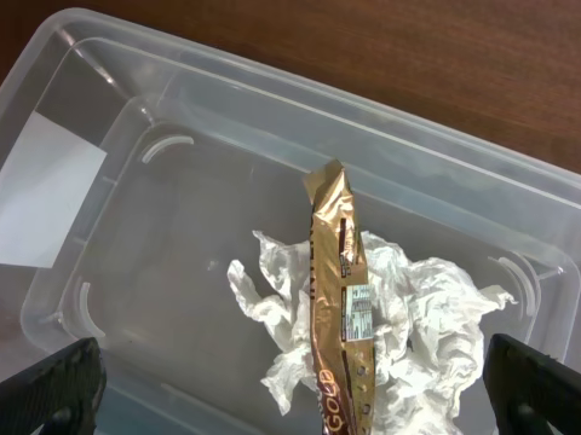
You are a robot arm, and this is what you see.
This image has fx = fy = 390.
**If the gripper moves 4.6 centimetres in the direction it points, is it still short of the brown-and-gold wrapper, or not?**
yep

**How big is the sideways gap from the hand to the brown-and-gold wrapper, and which way (centimetres)?**
right: 2.4 centimetres

**What depth does the camera see the white label at x=360, y=331 at (centimetres)?**
about 21.3 centimetres

**Camera view: the white label at x=360, y=331 left or right of the gripper?**
right

